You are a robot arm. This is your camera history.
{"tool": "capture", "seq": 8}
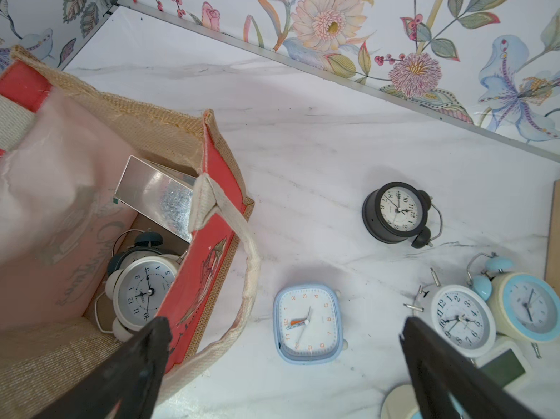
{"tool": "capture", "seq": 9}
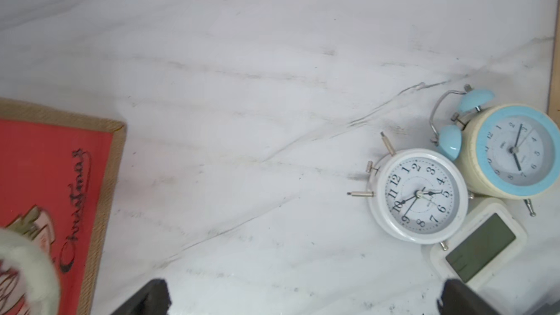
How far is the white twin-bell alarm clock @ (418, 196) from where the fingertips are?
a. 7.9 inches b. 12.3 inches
a
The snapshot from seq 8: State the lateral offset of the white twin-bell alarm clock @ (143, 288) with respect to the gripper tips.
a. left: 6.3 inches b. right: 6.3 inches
a
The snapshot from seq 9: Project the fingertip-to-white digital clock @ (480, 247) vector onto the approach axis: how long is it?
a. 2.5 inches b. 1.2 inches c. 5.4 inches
c
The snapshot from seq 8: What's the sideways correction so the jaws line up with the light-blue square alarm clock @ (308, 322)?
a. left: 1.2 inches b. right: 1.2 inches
b
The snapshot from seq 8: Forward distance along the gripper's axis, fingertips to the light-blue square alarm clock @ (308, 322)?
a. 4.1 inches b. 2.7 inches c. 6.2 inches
c
